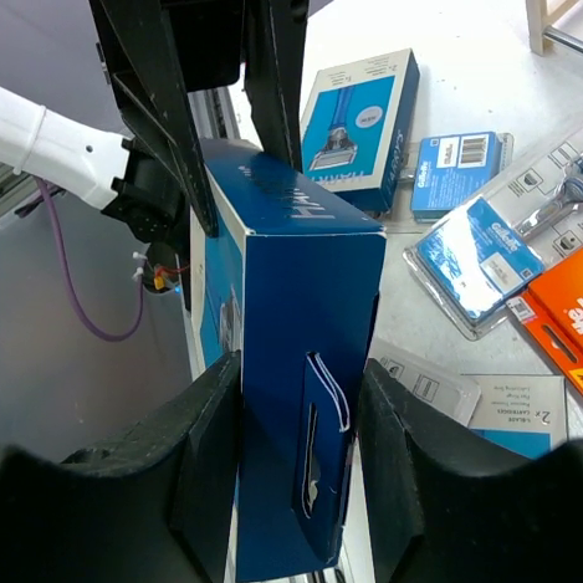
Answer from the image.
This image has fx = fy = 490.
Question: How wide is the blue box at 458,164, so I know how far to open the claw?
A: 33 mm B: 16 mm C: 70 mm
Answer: C: 70 mm

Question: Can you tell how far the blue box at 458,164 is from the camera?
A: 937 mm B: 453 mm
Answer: B: 453 mm

